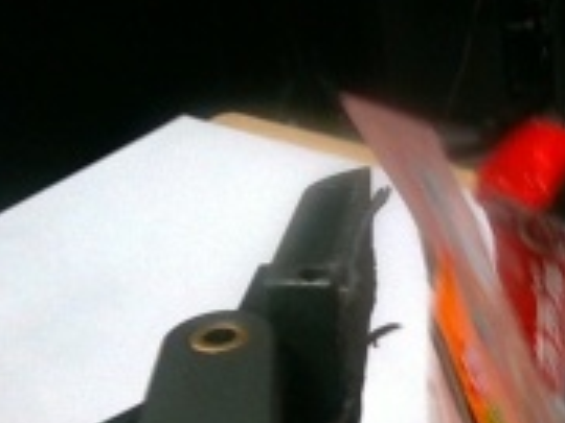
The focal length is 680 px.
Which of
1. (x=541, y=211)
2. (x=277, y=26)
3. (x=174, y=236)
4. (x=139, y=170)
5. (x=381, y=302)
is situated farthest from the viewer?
(x=277, y=26)

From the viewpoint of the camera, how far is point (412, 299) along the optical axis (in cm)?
50.0

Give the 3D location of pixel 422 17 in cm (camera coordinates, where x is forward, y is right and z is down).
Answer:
(164.0, 34.6, -48.1)

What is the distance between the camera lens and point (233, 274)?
1.913ft

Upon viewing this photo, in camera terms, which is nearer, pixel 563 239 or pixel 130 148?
pixel 563 239

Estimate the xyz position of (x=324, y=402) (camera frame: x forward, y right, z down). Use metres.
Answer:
(0.076, 0.005, 0.021)

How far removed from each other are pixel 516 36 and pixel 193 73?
873 mm

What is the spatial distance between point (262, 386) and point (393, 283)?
1.539 feet

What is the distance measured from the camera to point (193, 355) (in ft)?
0.22

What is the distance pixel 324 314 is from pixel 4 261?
0.66 meters

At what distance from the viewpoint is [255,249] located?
605 millimetres

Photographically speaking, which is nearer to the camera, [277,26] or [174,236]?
[174,236]

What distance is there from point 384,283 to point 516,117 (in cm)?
149.6

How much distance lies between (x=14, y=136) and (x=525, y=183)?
4.358 feet

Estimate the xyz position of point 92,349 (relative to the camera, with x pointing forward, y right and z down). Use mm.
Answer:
(545, -137, 103)

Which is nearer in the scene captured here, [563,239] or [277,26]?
[563,239]

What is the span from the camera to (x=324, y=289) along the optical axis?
73 mm

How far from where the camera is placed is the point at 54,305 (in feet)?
1.98

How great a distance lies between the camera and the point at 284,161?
28.74 inches

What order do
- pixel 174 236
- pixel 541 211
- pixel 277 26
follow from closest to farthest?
1. pixel 541 211
2. pixel 174 236
3. pixel 277 26

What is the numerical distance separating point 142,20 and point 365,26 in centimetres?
51.3

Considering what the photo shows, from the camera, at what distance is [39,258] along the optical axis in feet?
2.21

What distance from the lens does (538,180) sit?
0.805 ft
